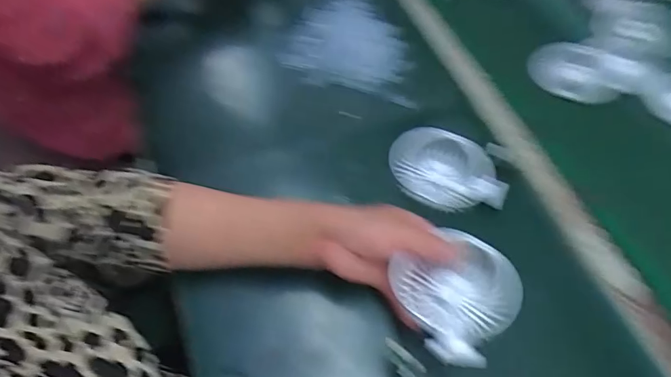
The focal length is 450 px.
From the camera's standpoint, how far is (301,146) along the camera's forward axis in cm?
61.8

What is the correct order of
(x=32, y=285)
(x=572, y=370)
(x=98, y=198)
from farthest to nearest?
(x=572, y=370)
(x=98, y=198)
(x=32, y=285)

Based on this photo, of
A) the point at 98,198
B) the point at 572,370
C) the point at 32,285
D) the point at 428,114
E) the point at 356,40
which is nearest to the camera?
the point at 32,285

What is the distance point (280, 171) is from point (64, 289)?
37.6 cm

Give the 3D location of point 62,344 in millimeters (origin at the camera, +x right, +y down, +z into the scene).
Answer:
(-168, 96, 275)

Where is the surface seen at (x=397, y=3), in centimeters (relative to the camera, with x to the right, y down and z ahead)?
(9.4, -28.1, 67.7)

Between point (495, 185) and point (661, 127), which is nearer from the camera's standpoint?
point (495, 185)

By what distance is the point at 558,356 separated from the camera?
433 mm

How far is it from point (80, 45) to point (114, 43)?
0.136ft

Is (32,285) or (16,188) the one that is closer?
(32,285)

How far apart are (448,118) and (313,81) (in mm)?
183

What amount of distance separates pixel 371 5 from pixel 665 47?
40.8 centimetres

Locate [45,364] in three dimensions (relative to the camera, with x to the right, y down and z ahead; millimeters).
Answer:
(-165, 100, 253)

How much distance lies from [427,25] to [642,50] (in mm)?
295

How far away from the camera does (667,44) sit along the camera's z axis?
2.018 feet

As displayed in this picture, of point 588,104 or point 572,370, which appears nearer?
point 572,370

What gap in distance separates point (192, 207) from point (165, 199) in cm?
2.6

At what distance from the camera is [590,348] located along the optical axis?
42.6cm

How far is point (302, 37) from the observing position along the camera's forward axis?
2.059ft

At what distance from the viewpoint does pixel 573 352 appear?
430 millimetres

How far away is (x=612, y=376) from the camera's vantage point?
0.41 m

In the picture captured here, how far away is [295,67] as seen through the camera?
603 millimetres

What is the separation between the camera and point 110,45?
0.55m
